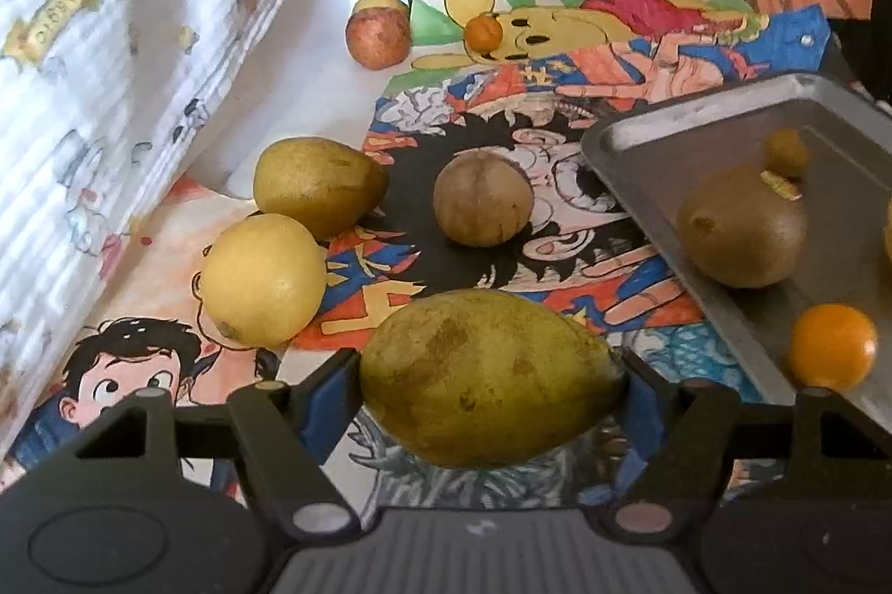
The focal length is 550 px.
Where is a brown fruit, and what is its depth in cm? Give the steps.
Pixel: (484, 197)
Opposite edges: (433, 198), (533, 198)
Apparent size = 533 − 433 = 100 px
Actual size ≈ 4.8 cm
Distance = focal length × actual size / apparent size = 550 × 4.8 / 100 = 26.4 cm
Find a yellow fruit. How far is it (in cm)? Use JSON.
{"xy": [266, 268], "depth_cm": 21.4}
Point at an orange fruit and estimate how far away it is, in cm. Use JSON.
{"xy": [833, 338], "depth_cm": 16.5}
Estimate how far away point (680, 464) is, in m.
0.07
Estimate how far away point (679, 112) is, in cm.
33.9
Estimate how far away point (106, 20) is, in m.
0.21
